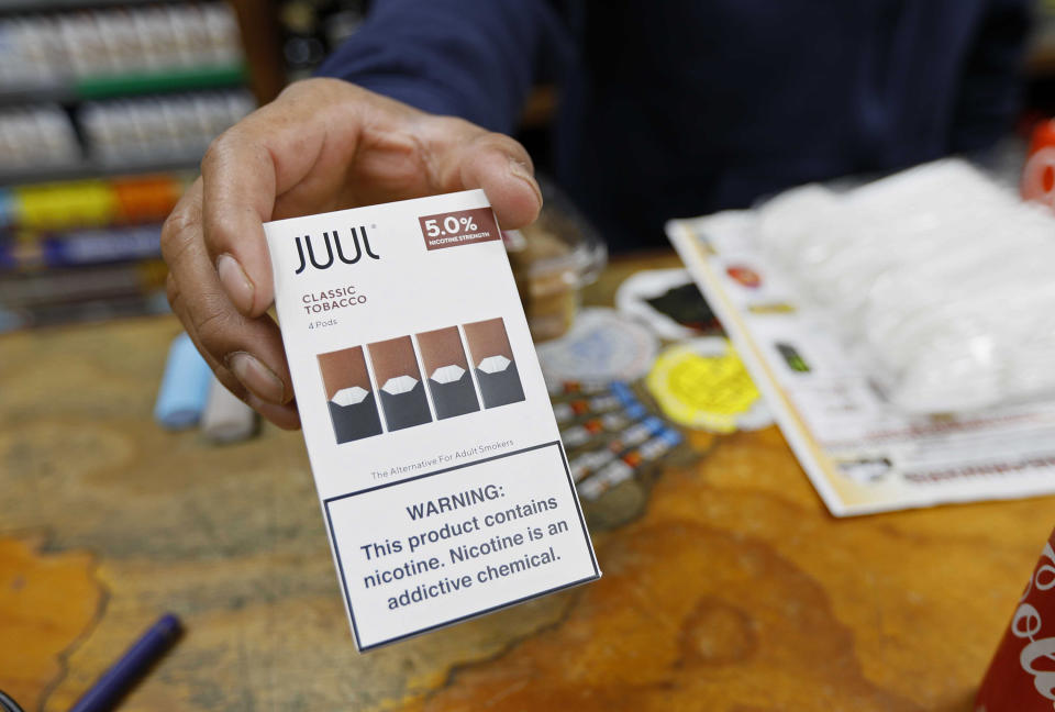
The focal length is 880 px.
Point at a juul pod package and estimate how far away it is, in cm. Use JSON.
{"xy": [425, 414], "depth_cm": 20.2}
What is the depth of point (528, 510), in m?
0.201
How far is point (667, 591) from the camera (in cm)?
25.7
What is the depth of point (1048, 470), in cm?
29.1
